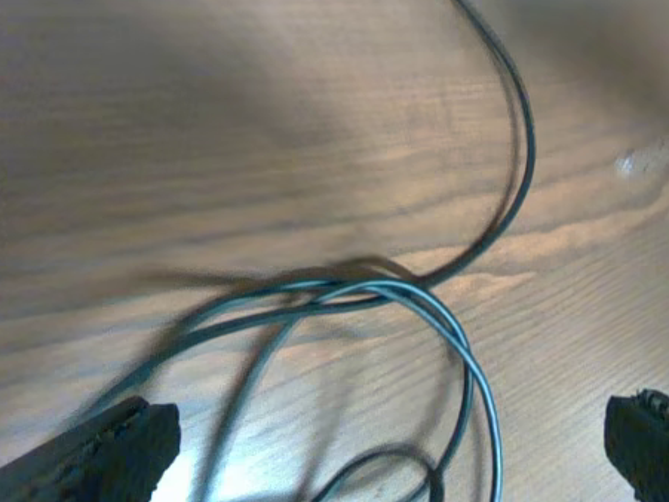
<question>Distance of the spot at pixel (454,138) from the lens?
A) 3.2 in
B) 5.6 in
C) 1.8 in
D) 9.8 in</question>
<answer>D</answer>
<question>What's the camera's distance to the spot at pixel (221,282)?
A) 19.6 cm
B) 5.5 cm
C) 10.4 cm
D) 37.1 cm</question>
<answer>A</answer>
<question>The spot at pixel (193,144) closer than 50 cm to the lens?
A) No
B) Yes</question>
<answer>B</answer>
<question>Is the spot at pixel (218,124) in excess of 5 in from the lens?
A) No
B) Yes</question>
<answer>B</answer>
